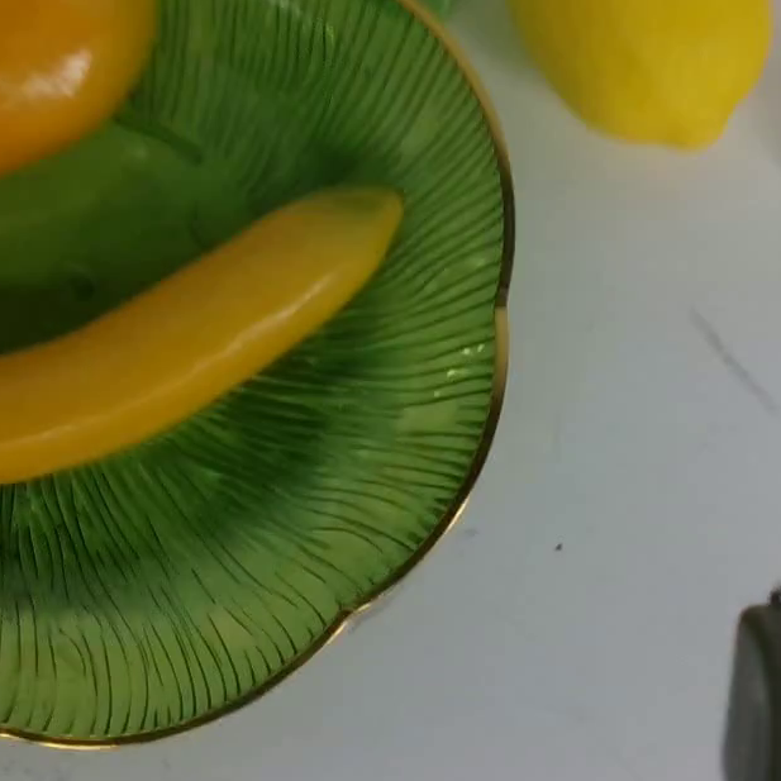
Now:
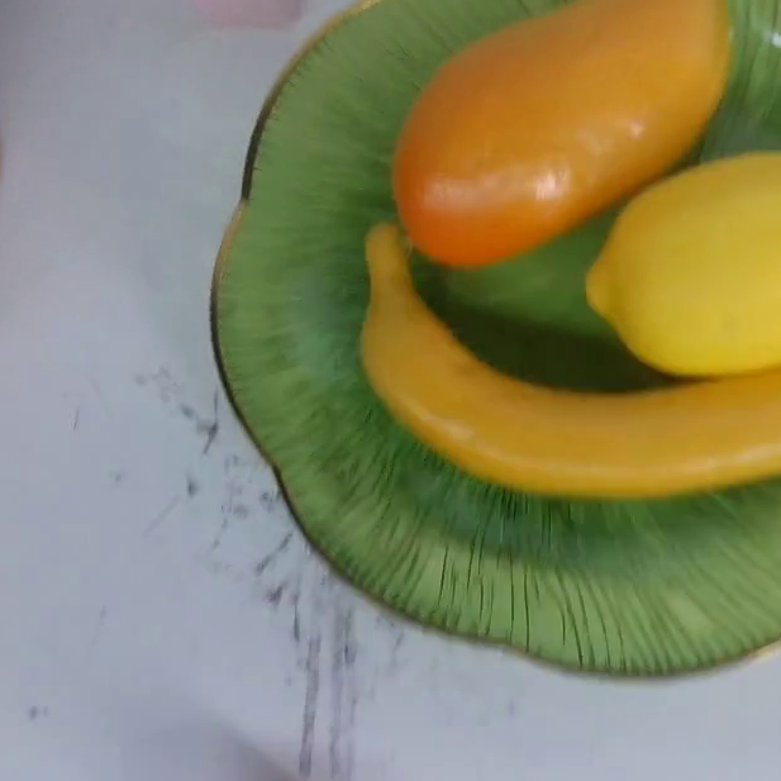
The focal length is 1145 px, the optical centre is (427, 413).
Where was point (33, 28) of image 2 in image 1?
out of view
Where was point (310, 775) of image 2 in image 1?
out of view
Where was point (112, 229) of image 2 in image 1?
out of view
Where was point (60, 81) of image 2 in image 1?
out of view
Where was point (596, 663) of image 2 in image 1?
[121, 711]
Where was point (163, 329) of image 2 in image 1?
out of view
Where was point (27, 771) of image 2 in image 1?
out of view
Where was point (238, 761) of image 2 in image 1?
out of view
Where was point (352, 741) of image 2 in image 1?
out of view
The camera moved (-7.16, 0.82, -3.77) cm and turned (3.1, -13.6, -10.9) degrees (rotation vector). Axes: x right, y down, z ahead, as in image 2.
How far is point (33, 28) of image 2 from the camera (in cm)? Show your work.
In image 1: out of view, so can't triangulate
Estimated depth ≈ 44.0 cm
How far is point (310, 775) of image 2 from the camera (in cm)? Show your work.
In image 1: out of view, so can't triangulate
Estimated depth ≈ 39.4 cm
